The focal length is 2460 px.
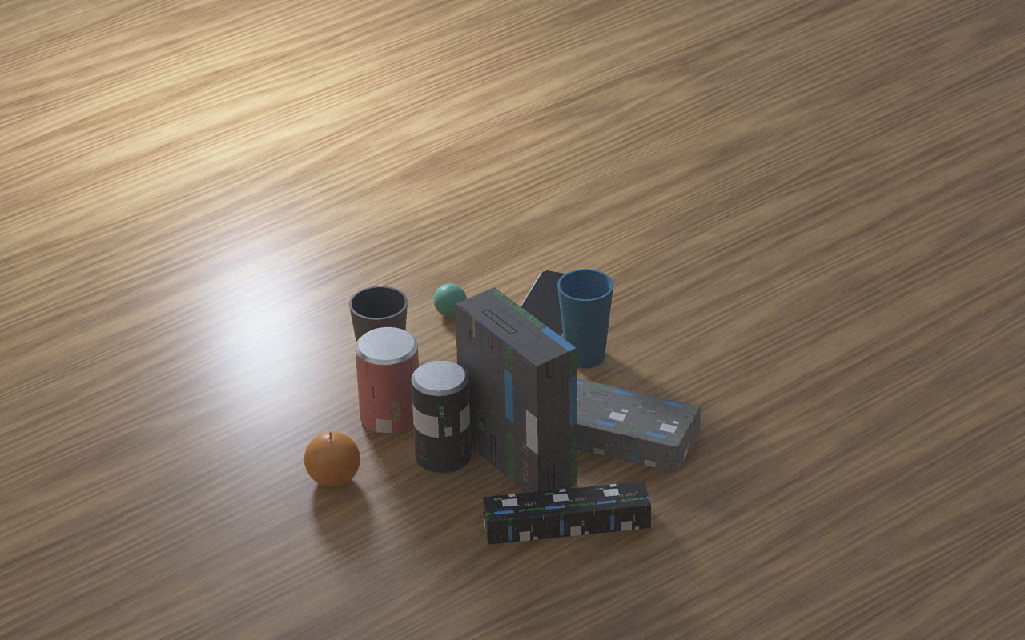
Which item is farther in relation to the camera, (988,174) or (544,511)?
(988,174)

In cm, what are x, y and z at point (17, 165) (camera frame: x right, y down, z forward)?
(-69.5, -21.8, 345.2)

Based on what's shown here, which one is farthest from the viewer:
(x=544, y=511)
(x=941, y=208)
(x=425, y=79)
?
(x=425, y=79)

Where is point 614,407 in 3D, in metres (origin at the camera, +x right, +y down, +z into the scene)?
(0.121, 0.104, 2.910)

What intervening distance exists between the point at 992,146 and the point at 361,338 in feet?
3.42

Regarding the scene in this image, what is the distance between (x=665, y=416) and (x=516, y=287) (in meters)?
0.37

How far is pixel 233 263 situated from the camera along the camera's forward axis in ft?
10.63

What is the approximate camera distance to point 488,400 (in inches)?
111.62

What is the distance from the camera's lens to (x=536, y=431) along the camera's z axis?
2769mm

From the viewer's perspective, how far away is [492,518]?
9.035ft

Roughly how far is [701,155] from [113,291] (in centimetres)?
84.5

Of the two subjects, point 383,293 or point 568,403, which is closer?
point 568,403

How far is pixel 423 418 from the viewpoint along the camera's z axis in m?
2.83

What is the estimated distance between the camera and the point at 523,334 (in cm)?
276.3

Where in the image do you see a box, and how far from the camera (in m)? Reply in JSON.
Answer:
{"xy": [519, 392], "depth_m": 2.767}

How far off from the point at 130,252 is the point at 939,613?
3.979 feet

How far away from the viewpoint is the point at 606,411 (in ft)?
9.53

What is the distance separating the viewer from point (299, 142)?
3.49 m
